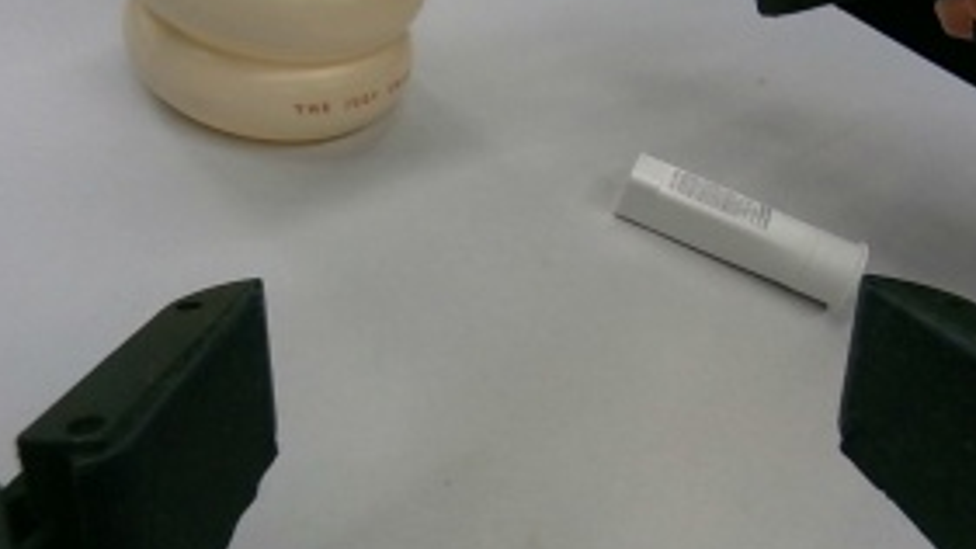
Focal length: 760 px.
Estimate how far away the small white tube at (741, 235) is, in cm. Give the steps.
Actual size ~ 2.4 cm
Edge pixels: (730, 264), (755, 203)
Apparent size = sqrt((755 - 730)**2 + (264 - 203)**2) = 66 px
Distance from the camera = focal length * actual size / apparent size = 760 * 2.4 / 66 = 27.6 cm
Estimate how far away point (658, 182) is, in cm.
28.0
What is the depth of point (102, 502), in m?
0.06
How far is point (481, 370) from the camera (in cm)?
22.3
